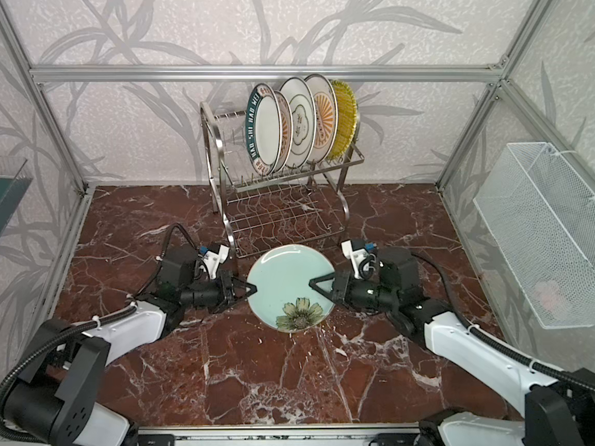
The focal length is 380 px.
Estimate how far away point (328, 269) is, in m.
0.817
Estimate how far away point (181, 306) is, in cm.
71.0
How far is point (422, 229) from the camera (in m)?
1.117
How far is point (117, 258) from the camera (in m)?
1.062
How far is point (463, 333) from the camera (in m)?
0.563
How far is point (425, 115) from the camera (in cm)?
109.8
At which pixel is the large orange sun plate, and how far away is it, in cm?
(323, 96), 84.5 cm
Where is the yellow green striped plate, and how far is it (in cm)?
(345, 105), 85.0 cm
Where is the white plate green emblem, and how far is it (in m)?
(300, 95), 0.842 m
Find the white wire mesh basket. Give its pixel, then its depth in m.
(551, 258), 0.815 m
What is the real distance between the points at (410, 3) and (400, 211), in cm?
57.3
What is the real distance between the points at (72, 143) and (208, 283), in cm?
68.5
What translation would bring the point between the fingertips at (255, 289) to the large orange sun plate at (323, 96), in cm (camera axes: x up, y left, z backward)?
42.9, -15.2, -0.1
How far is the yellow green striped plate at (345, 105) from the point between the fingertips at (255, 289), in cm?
45.9
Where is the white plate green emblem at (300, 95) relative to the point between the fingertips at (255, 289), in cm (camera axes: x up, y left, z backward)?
43.2, -9.9, 0.2
